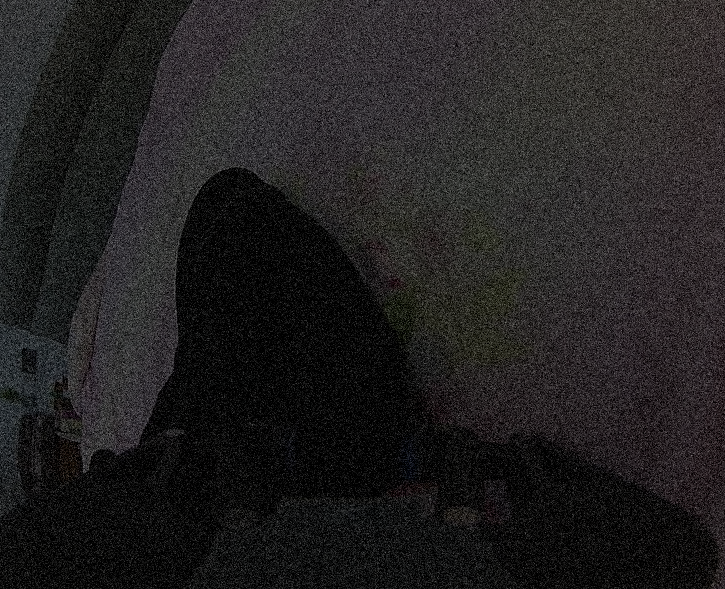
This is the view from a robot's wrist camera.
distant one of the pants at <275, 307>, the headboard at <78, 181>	the headboard
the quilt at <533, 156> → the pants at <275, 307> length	5 in
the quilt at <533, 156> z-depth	5 in
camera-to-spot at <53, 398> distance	60 in
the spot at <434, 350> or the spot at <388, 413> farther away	the spot at <434, 350>
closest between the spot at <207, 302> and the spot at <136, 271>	the spot at <207, 302>
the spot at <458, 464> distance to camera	3 in
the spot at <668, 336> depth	3 in
